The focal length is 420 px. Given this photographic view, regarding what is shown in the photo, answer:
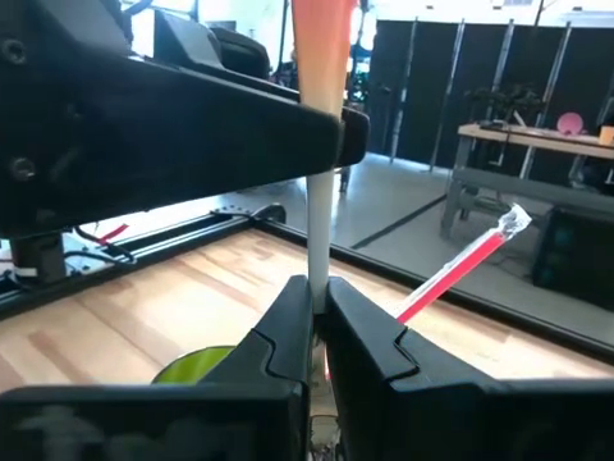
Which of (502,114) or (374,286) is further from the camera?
(502,114)

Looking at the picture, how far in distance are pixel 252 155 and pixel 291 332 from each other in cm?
3.7

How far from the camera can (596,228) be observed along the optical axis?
2.349 metres

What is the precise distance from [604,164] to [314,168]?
3269 mm

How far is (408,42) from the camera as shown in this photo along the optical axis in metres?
4.575

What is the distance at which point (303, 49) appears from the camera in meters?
0.090

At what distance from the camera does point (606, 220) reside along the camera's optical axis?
231.7 centimetres

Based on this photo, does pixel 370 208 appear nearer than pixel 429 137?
Yes

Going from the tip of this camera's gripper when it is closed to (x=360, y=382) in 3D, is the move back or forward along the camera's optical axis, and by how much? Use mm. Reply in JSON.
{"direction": "back", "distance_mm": 35}

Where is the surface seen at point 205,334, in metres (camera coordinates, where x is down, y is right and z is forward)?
(0.117, -0.115, 0.465)

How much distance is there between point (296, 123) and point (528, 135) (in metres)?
2.916

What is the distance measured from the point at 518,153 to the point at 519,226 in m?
3.020

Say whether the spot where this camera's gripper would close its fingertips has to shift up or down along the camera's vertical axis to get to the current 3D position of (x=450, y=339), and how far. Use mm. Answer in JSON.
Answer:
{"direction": "down", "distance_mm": 115}

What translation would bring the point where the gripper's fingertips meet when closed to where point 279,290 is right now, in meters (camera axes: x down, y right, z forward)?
(0.065, -0.044, 0.469)

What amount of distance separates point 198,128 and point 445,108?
190.15 inches

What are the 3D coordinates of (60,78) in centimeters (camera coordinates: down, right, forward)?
(-3.1, -5.0, 8.1)

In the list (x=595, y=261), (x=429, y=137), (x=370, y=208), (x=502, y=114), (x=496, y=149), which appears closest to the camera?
(x=595, y=261)

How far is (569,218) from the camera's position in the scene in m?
2.388

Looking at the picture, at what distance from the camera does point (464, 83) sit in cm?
434.1

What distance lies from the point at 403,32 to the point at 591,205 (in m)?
2.974

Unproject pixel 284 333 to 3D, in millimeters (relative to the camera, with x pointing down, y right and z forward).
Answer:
(18, -4, 73)

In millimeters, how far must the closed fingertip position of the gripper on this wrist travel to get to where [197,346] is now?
375

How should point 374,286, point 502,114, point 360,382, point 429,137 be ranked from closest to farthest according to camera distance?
point 360,382 < point 374,286 < point 502,114 < point 429,137

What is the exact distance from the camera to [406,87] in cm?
471.9

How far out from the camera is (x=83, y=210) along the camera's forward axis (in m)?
0.095

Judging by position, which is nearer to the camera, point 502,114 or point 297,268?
point 297,268

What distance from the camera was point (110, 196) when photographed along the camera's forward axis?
0.305 feet
